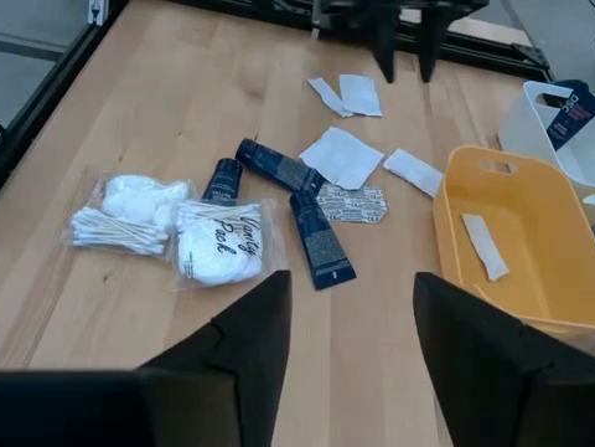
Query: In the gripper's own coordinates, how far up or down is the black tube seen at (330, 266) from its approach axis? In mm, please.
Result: Down by 127 mm.
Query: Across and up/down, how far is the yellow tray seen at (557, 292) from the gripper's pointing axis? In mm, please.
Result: Right by 239 mm, down by 163 mm.
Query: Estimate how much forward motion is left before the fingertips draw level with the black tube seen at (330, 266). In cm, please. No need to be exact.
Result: 26 cm.
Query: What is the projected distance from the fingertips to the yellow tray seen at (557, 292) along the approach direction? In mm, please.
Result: 273 mm.
